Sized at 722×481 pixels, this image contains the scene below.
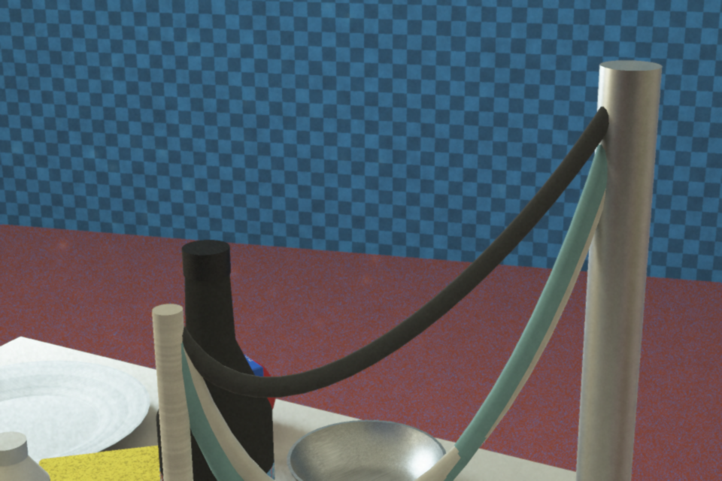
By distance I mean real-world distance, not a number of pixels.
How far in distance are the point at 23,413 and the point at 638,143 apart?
2.715 feet

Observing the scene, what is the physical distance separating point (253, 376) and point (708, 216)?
3.628 m

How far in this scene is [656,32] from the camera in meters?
3.756

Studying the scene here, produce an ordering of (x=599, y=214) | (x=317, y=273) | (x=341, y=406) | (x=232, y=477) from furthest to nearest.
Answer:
(x=317, y=273)
(x=341, y=406)
(x=599, y=214)
(x=232, y=477)

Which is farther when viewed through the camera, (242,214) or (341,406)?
(242,214)

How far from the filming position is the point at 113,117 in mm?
4365

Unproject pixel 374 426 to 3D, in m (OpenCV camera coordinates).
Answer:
(0.013, 0.173, 1.071)

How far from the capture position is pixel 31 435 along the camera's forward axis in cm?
111.5

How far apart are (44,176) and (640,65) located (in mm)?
4243

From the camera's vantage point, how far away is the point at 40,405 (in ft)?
3.858

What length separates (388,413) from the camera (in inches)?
119.71

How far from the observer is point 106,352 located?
3428mm

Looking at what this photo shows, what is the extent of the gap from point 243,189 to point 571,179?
384.7 cm

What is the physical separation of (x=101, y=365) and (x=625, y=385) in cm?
79.5

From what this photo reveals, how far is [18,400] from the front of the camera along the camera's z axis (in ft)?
3.892

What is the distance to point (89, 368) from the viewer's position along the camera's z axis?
4.020 ft

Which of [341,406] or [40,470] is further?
[341,406]

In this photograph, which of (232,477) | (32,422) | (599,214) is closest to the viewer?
(232,477)

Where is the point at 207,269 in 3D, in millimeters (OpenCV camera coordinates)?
(-95, 18, 711)

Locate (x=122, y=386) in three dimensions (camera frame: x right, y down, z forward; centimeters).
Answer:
(-24.6, 15.1, 118.9)

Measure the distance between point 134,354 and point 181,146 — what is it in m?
1.143

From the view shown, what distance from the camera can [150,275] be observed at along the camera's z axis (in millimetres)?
4062

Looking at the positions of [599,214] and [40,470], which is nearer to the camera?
[599,214]
